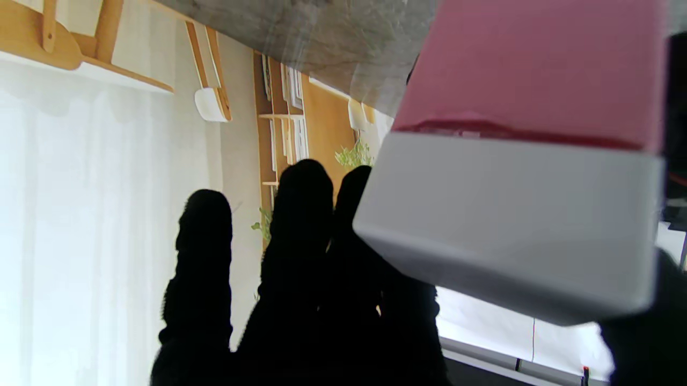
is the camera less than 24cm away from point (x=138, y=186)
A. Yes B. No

B

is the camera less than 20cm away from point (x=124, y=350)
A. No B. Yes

A

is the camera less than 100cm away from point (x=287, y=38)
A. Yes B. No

A

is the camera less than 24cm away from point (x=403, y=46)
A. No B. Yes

A

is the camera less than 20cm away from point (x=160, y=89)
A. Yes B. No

B

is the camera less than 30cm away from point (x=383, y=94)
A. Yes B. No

B

